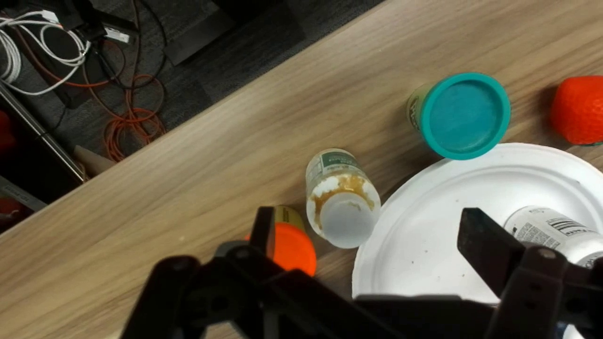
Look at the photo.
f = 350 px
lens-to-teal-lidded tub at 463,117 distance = 8 in.
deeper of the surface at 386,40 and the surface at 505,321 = The surface at 386,40.
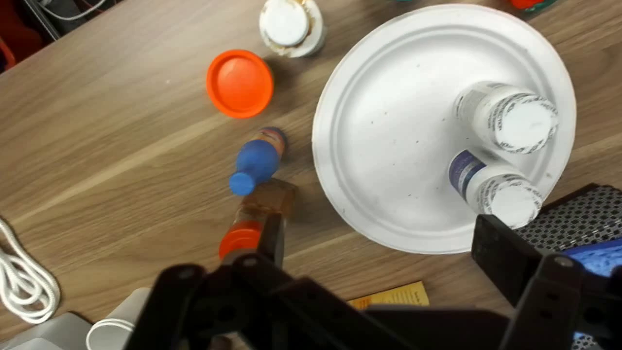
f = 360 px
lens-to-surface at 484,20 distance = 11 in.
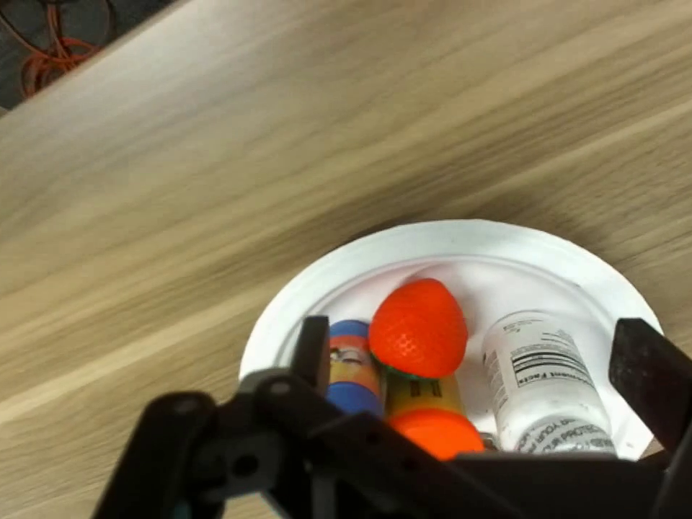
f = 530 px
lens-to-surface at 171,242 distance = 10 in.
